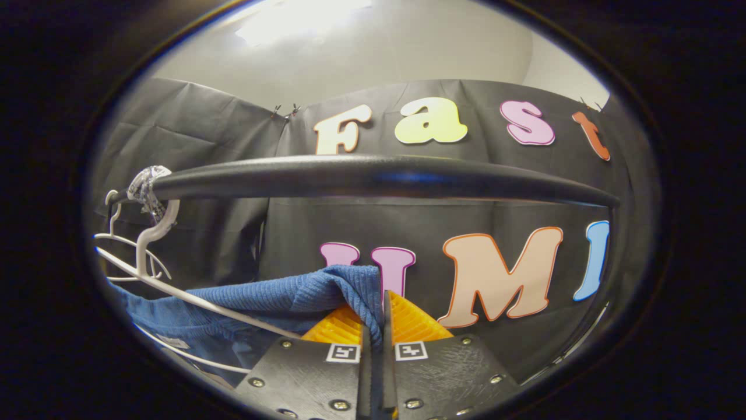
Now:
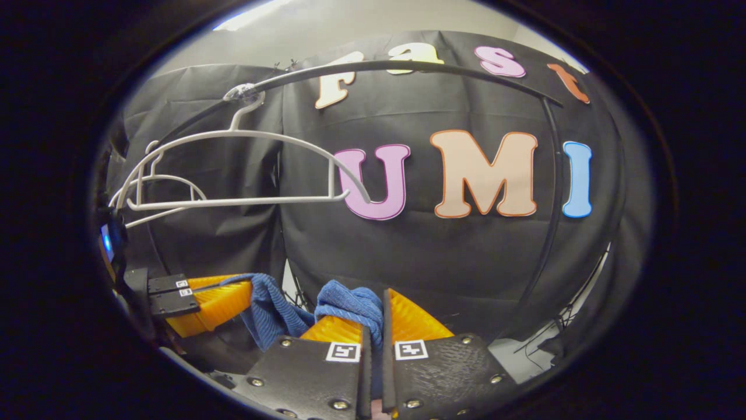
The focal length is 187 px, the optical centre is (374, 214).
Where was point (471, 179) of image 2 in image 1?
[485, 290]
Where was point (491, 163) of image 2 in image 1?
[510, 271]
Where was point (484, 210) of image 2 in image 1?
[492, 317]
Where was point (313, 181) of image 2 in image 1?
[295, 268]
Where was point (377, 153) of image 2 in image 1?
[375, 255]
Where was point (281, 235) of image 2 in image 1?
hidden
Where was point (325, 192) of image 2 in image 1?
hidden
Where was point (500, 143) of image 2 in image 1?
[524, 245]
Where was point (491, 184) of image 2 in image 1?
[505, 292]
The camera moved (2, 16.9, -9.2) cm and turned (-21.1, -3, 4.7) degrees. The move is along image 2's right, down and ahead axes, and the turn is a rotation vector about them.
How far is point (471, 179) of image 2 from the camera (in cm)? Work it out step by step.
Same point in image 1: (485, 290)
Lens distortion: too large to triangulate
Estimated depth ≈ 50.6 cm
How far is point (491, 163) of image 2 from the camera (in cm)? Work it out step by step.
Same point in image 1: (510, 271)
Lens distortion: too large to triangulate
Estimated depth ≈ 47.0 cm
